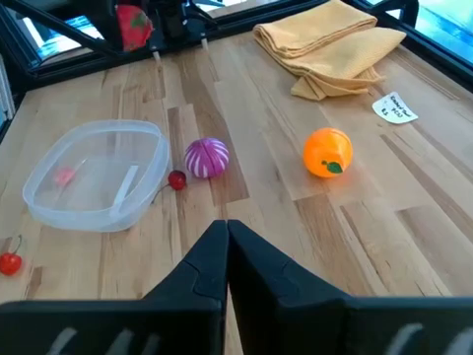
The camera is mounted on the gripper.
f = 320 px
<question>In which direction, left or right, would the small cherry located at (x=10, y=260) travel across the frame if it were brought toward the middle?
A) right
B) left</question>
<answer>A</answer>
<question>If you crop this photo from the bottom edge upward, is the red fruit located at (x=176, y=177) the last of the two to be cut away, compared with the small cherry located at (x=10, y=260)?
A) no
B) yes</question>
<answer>B</answer>
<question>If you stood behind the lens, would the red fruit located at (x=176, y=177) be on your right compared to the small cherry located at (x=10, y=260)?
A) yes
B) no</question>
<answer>A</answer>
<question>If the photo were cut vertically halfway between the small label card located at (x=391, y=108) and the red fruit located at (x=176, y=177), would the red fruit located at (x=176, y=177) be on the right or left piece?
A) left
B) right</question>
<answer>A</answer>
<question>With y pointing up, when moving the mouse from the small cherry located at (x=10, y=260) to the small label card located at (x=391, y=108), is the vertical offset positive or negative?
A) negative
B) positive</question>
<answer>B</answer>
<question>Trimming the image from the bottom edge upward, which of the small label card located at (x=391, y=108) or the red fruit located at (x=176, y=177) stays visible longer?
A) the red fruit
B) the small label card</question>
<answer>B</answer>
